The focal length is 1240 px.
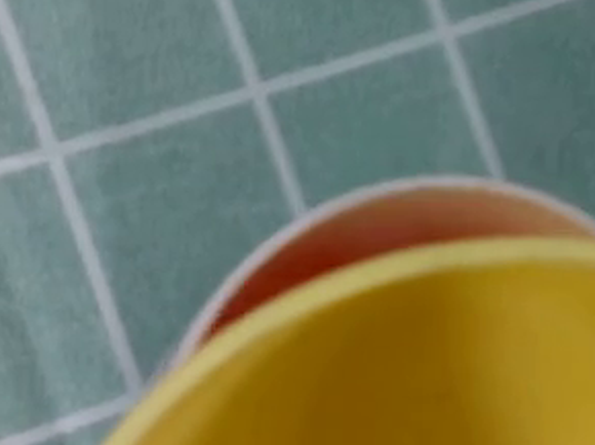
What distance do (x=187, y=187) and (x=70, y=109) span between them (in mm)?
28

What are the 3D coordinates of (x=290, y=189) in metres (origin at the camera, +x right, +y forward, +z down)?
(-0.001, 0.256, -0.007)

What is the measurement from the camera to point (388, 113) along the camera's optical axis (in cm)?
26.2

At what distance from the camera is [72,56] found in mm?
253

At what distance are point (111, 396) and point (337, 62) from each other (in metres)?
0.083

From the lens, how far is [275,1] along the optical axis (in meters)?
0.261

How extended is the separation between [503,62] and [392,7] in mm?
27

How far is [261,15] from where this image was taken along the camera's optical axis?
26.0 cm

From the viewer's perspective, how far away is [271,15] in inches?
10.26

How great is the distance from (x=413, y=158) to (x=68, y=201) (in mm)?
72

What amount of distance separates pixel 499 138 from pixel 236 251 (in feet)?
0.204

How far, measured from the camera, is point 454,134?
0.264 metres

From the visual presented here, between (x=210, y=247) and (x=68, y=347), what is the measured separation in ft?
0.111

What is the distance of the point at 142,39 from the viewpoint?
0.255 metres

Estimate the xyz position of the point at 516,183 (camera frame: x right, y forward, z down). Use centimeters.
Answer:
(4.7, 26.5, -0.8)

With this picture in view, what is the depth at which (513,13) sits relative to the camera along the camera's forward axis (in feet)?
0.884

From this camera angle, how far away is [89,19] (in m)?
0.254

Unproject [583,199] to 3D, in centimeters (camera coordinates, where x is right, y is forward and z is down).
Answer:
(6.2, 26.7, -0.5)
